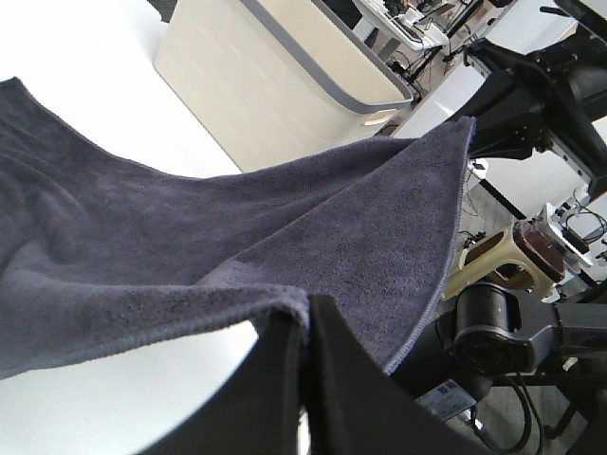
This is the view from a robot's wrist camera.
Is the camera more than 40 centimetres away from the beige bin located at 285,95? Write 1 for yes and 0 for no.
1
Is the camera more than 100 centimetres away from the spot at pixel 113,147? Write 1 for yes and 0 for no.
0
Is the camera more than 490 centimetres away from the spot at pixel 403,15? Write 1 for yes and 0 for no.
0
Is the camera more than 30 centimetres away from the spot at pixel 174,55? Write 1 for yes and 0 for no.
1
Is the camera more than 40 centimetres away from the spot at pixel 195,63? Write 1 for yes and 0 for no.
1
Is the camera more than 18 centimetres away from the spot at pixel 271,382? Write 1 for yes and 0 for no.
0
